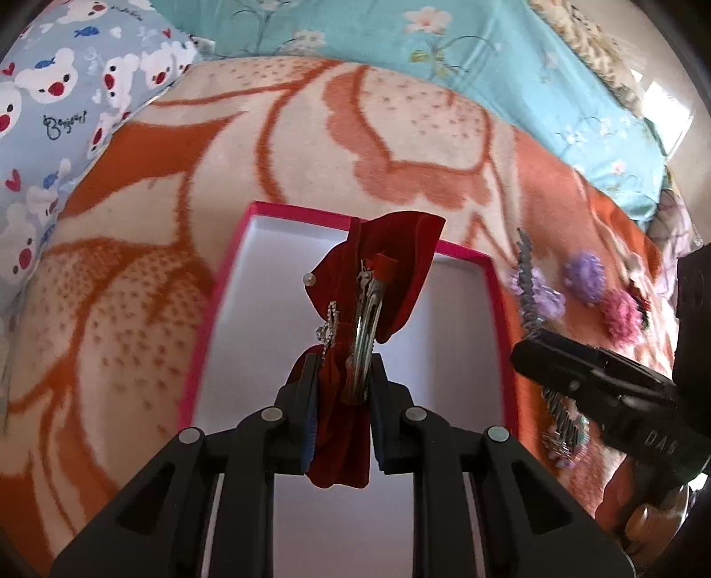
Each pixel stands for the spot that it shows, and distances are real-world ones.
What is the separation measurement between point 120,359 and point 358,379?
162 mm

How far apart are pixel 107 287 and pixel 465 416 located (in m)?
0.29

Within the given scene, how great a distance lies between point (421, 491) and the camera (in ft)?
0.17

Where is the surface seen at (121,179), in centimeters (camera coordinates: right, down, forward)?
(-23.0, -11.6, 19.8)

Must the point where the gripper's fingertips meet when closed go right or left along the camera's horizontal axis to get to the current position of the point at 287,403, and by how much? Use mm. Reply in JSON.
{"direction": "left", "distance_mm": 18}

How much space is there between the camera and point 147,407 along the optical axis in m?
0.13

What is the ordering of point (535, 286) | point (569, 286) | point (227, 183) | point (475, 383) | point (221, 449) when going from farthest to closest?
1. point (569, 286)
2. point (535, 286)
3. point (227, 183)
4. point (475, 383)
5. point (221, 449)

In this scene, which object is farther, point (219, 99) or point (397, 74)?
point (397, 74)

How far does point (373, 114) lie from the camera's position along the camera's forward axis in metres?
0.30

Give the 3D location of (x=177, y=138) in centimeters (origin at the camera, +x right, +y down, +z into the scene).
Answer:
(-18.3, -17.1, 23.1)

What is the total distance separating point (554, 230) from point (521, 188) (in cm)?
8.4

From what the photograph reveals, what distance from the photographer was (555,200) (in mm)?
344

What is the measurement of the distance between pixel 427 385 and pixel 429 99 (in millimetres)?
362

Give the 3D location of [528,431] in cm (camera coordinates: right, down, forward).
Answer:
(17.5, 13.1, 18.8)

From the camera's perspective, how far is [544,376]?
10.3cm

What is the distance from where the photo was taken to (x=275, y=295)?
18.5 cm

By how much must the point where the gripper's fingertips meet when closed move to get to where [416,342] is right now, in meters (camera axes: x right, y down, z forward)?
(0.054, 0.003, 0.062)

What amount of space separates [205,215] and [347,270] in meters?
0.16

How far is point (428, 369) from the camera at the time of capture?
18.4cm

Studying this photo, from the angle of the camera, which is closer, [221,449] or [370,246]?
[221,449]

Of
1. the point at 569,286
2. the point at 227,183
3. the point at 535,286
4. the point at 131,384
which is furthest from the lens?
the point at 569,286

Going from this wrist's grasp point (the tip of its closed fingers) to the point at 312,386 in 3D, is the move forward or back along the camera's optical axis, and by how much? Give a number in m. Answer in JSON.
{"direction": "back", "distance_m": 0.033}

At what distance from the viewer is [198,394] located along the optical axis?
13.0 centimetres

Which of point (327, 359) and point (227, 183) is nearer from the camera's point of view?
point (327, 359)

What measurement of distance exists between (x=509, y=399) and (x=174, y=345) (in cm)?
23.8

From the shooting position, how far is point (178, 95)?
0.25m

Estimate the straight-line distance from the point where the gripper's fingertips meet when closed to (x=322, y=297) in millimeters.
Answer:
33
